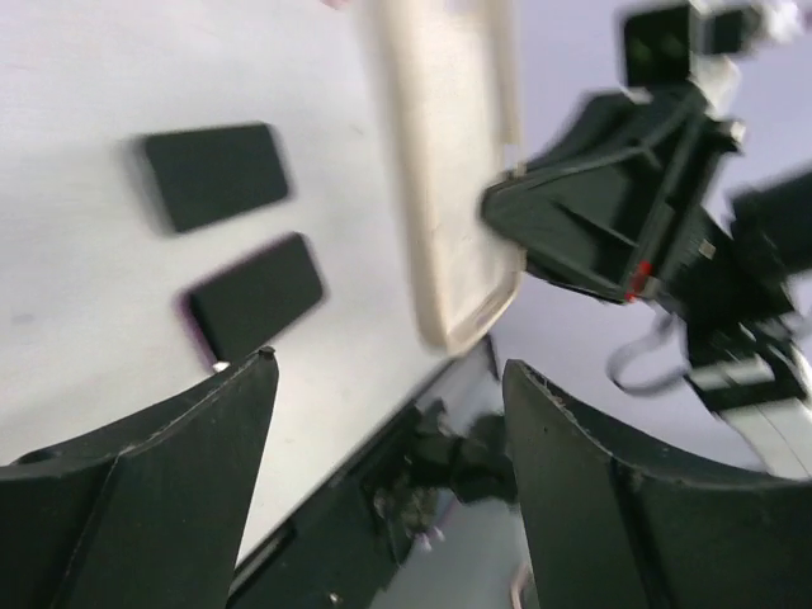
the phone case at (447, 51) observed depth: 16.9cm
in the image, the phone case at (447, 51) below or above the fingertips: above
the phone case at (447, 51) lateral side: right
